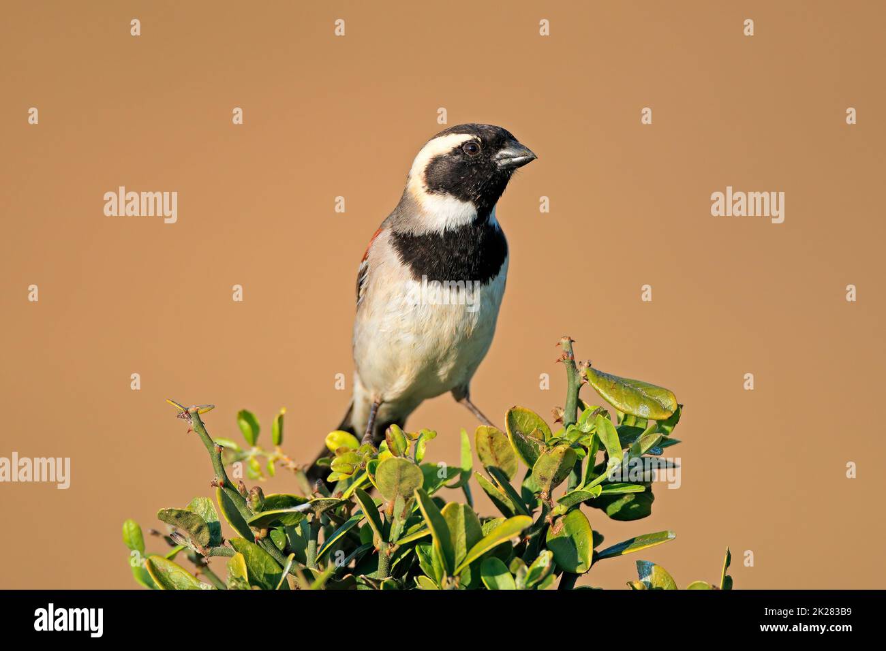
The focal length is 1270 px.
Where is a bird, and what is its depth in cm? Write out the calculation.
Pixel: (433, 280)
Endpoints: (315, 477), (486, 124)
Size in pixels = sqrt((486 - 315)^2 + (477 - 124)^2) = 392 px
Physical size: about 12.6 cm
Distance from the camera = focal length * physical size / size in pixels = 1270 * 12.6 / 392 = 40.8 cm
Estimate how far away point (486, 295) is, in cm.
40.3
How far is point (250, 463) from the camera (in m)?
0.319
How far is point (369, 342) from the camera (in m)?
0.422
